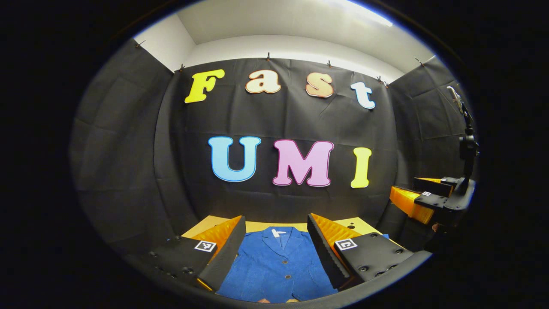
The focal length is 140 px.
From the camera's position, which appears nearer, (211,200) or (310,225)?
(310,225)

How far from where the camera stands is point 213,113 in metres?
0.82

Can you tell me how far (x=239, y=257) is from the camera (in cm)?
46.4

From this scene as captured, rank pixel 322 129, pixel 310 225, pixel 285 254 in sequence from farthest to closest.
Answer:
pixel 322 129, pixel 285 254, pixel 310 225

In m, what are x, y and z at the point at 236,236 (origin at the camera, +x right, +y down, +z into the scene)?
(-0.036, 0.083, 0.106)

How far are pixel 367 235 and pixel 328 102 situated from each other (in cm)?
93.7

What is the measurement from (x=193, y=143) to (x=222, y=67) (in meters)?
0.73

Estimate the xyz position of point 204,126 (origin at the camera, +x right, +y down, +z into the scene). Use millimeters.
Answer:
(-474, -240, 822)

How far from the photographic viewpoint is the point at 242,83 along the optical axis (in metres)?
0.82

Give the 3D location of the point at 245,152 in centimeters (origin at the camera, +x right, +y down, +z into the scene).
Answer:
(-17.7, -3.5, 82.9)

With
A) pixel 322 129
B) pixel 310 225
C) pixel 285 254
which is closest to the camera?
pixel 310 225

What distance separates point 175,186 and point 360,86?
5.613 ft

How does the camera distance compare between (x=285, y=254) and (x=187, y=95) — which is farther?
(x=187, y=95)

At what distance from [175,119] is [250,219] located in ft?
3.32

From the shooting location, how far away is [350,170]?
0.81 meters

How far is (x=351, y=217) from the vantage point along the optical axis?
0.83 meters

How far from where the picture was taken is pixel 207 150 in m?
0.83

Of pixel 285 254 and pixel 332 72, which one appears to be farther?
pixel 332 72

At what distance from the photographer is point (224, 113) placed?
0.82 meters

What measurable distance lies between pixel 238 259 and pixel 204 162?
0.69 m

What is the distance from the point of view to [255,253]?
0.52 metres

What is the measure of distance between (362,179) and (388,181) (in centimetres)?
29.9

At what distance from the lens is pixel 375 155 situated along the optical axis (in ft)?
2.63
